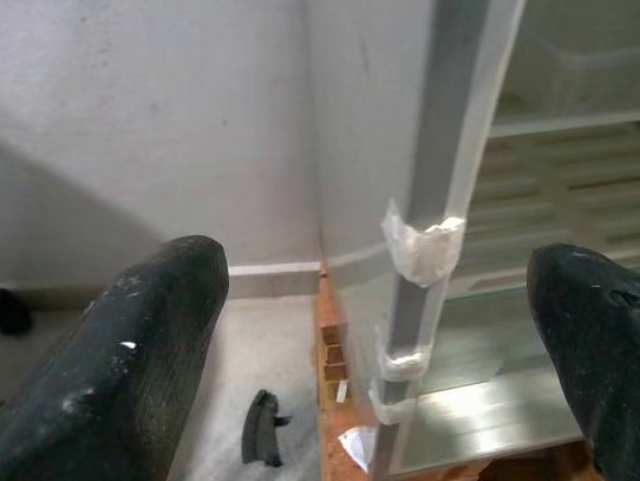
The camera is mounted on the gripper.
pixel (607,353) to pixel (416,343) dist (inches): 9.8
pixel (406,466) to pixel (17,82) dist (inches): 26.9
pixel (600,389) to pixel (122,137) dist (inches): 28.7
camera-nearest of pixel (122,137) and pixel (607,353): pixel (607,353)
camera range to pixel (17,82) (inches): 24.8
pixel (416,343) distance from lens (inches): 12.3
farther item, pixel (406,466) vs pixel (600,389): pixel (406,466)
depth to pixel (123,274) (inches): 3.0
